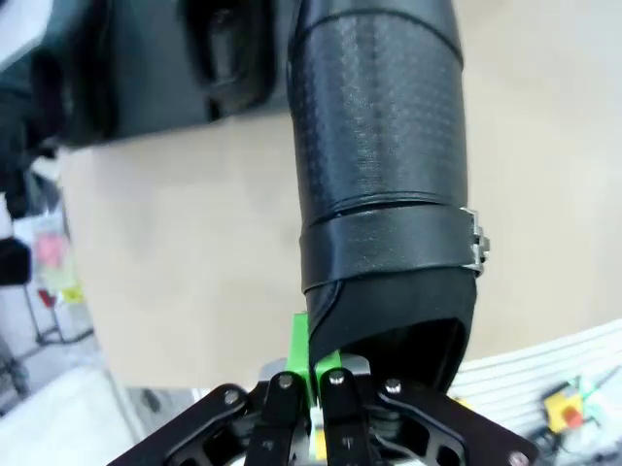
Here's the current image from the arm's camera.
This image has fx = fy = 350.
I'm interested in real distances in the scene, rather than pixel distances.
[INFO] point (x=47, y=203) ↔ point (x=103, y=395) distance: 37 in
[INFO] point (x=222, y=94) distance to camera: 11 in
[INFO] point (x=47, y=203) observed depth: 49 in
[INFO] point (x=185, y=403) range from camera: 60 in
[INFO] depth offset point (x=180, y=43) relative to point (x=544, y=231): -3 in
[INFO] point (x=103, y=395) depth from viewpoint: 55 in
